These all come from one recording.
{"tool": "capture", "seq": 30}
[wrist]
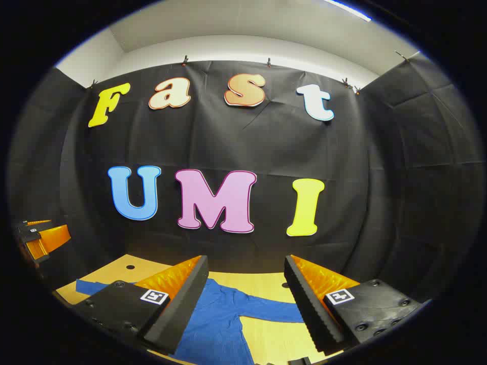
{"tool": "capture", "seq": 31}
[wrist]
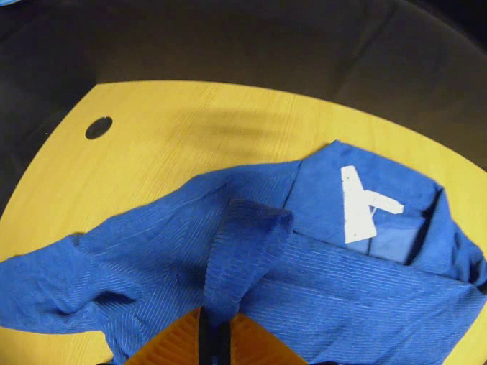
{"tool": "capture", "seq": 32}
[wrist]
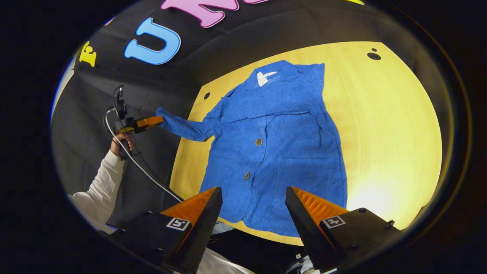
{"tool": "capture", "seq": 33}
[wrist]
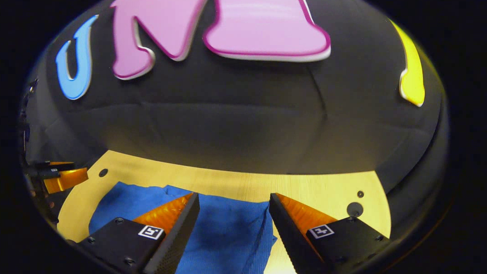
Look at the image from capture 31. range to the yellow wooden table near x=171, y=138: 30.5 cm
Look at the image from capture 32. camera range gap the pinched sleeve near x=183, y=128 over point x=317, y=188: 32.3 cm
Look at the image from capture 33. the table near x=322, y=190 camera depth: 30.7 cm
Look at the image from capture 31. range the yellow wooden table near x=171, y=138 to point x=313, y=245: 23.6 cm
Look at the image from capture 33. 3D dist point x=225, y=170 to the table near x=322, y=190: 27.0 cm
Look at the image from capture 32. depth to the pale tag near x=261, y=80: 49.2 cm
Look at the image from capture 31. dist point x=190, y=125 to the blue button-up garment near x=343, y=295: 30.2 cm
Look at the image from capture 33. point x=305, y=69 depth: 15.7 cm
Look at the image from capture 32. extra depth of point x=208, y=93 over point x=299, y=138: 45.1 cm
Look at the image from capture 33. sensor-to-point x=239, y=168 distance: 37.5 cm
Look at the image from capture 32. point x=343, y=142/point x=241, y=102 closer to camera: Point x=343, y=142
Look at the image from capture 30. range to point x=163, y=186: 68.3 cm
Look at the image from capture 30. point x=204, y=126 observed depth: 65.8 cm
